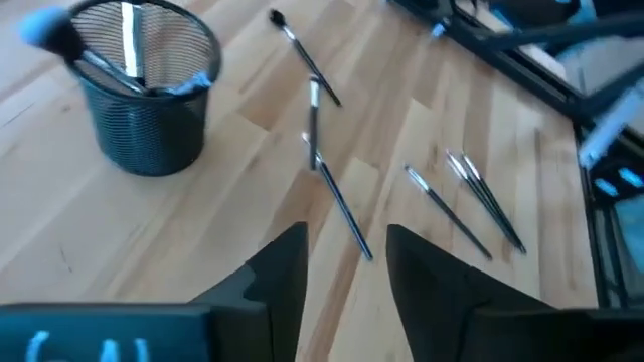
The fingertips would come level with the dark-handled brush located at <276, 16> after a forward move of 349 millimeters.
Counting only the direction the gripper points, the makeup brush located at <47, 30> is ahead of the jaw tips by 74 millimeters.
Measured against the claw, the dark-handled brush located at <276, 16> lies left.
Centering the claw on the makeup brush located at <47, 30> means moving it 143 millimeters left and 72 millimeters up.
